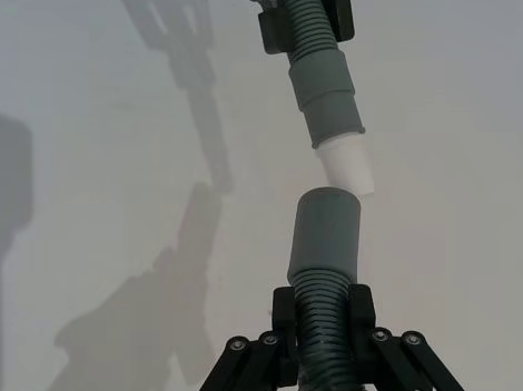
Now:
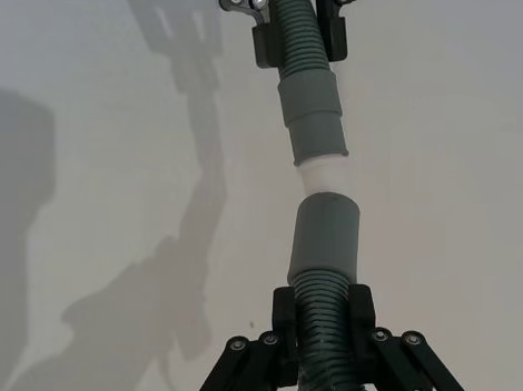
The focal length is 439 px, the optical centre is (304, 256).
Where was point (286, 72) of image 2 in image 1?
[296, 56]
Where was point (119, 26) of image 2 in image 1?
[115, 24]
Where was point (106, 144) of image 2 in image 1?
[116, 145]
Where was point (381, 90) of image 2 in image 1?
[368, 73]
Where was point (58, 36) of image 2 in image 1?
[58, 38]
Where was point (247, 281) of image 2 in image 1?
[262, 271]
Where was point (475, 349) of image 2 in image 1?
[483, 319]
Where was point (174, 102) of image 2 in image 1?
[176, 98]
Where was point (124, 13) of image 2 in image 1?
[118, 12]
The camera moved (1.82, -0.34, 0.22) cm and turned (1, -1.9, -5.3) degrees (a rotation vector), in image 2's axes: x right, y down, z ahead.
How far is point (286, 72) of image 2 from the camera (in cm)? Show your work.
Match in image 1: (296, 56)
Lens distortion: small
With the camera's turn undone = (296, 56) rotated by (-1, 1.9, 5.3) degrees = (329, 66)
Parallax in x = 329 - 286 = 43 px
Pixels from centre = 329 - 304 = 25 px
Depth = (focal length * move right - pixels from centre * move ahead) / parallax = (439 * 1.82 - 25 * 0.22) / 43 = (798.98 - 5.5) / 43 = 793.48 / 43 = 18.5 cm
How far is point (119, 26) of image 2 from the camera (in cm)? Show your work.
Match in image 1: (115, 24)
Lens distortion: small
With the camera's turn undone = (115, 24) rotated by (-1, 1.9, 5.3) degrees = (155, 21)
Parallax in x = 155 - 119 = 36 px
Pixels from centre = 155 - 304 = -149 px
Depth = (focal length * move right - pixels from centre * move ahead) / parallax = (439 * 1.82 - (-149) * 0.22) / 36 = (798.98 - (-32.78)) / 36 = 831.76 / 36 = 23.1 cm
